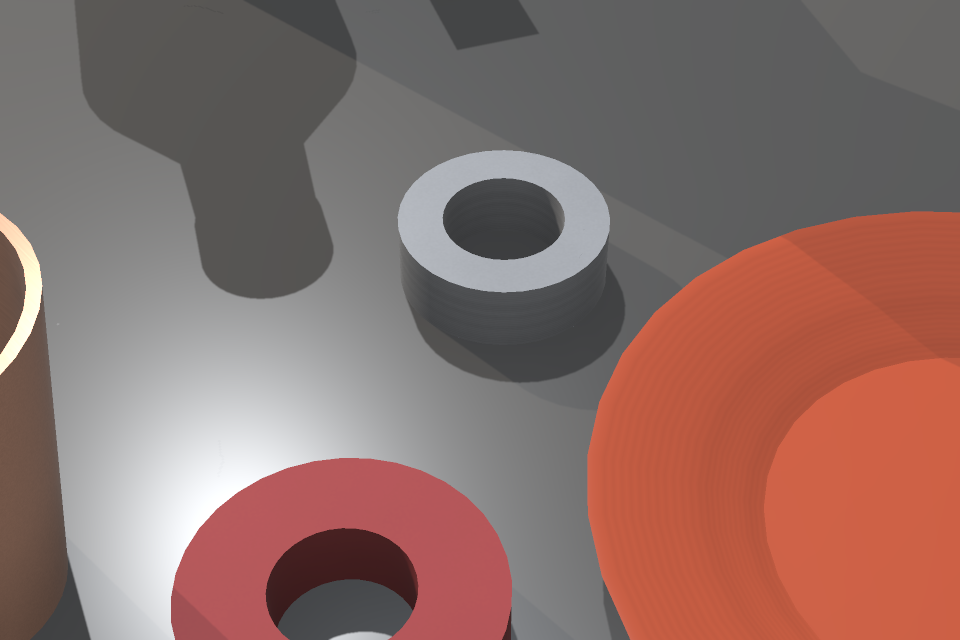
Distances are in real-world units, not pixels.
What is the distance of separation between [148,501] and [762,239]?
180 mm

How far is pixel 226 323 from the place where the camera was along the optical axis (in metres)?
0.415

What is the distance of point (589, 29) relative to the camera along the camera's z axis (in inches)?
19.98

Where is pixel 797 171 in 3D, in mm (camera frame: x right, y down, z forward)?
(91, -43, 458)

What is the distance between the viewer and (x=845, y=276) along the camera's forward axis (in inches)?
16.11

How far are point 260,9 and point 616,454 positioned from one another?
225 millimetres

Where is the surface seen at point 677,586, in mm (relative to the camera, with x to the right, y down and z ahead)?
(42, 57, 342)

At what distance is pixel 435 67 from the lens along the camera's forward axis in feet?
1.618

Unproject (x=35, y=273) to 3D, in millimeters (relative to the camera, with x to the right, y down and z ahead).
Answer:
(-85, -9, 304)

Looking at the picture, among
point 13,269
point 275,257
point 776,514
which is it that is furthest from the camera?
point 275,257

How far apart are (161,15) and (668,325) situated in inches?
8.50

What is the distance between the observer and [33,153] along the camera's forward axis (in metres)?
0.464

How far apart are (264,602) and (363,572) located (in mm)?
31

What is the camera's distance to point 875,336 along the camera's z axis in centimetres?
40.2

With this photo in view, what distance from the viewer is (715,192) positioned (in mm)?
452

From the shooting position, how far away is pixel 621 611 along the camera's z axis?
33.3 centimetres

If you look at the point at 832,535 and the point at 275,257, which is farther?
the point at 275,257

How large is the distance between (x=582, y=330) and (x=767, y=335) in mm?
48

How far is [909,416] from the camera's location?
1.271 ft

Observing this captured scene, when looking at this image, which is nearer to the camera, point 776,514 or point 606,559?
point 606,559

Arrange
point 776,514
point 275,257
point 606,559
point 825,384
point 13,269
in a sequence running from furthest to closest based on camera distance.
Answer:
1. point 275,257
2. point 825,384
3. point 776,514
4. point 606,559
5. point 13,269

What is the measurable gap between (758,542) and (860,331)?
7.2cm
